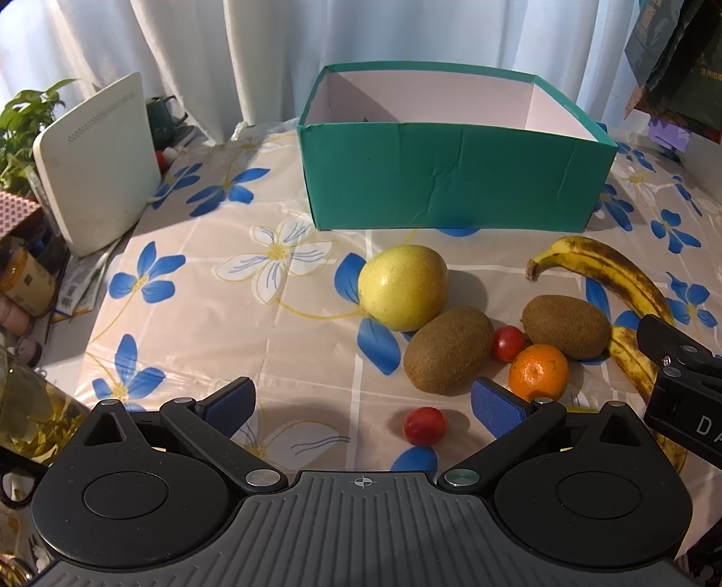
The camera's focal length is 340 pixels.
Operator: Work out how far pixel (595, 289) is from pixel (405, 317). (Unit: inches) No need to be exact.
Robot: approximately 8 in
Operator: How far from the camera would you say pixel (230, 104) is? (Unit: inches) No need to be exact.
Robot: approximately 19 in
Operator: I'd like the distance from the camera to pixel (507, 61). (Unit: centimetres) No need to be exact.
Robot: approximately 45 cm
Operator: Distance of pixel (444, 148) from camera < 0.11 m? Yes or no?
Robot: no
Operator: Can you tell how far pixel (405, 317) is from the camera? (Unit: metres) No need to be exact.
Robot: approximately 0.21 m
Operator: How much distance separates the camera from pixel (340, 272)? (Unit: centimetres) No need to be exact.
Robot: approximately 29 cm
